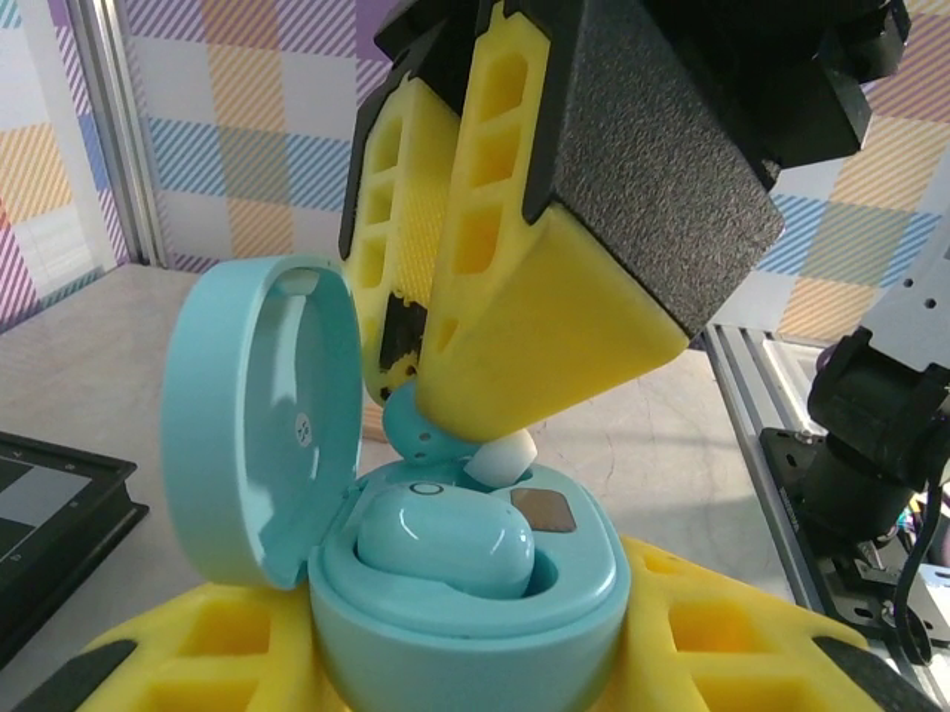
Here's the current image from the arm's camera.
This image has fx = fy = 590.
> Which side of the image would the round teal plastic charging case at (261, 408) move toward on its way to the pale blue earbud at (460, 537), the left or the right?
right
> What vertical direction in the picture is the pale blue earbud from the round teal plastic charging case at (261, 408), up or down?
down
